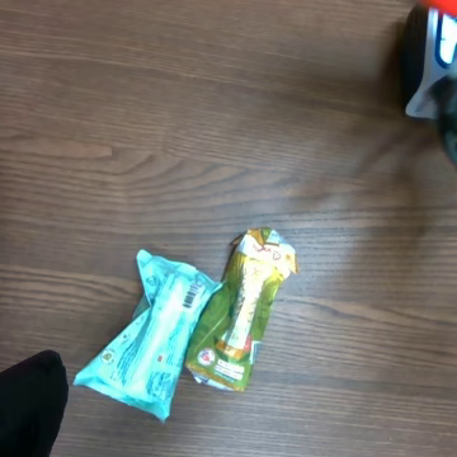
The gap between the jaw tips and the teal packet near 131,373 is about 27.9 cm.
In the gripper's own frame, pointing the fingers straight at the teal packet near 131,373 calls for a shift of 11.8 cm to the left and 18.0 cm down.
